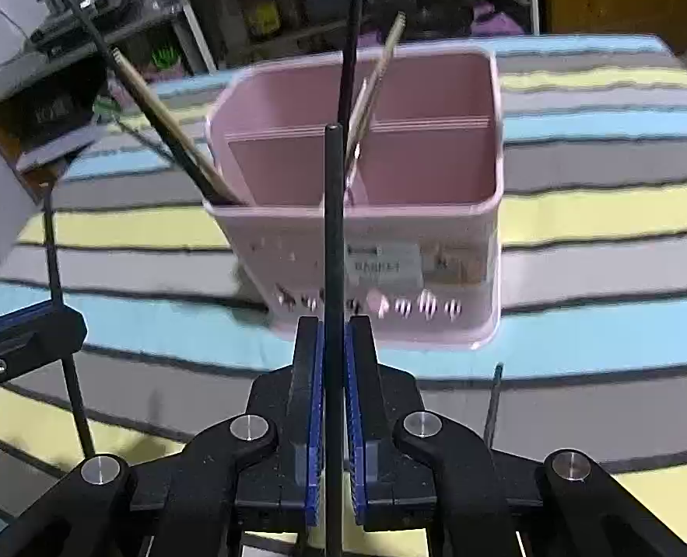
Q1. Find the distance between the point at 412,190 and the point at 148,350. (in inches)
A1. Approximately 8.5 inches.

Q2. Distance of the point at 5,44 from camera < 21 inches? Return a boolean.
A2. False

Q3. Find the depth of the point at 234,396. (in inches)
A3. About 11.3 inches from the camera.

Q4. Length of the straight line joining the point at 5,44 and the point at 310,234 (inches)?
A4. roughly 67.2 inches

